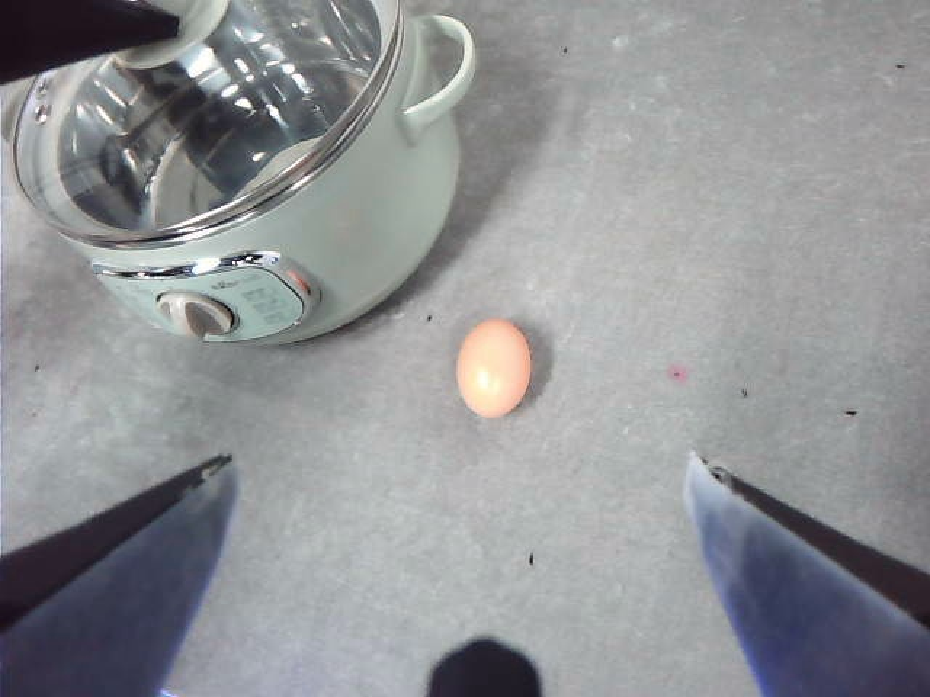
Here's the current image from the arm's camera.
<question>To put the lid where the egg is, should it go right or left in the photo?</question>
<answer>right</answer>
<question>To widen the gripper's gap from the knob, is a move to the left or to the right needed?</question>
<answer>right</answer>
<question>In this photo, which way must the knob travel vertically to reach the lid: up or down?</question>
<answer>up</answer>
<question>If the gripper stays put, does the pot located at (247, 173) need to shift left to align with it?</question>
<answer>no</answer>
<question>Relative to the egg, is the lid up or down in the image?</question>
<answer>up</answer>
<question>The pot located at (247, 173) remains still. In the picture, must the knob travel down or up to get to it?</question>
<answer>up</answer>
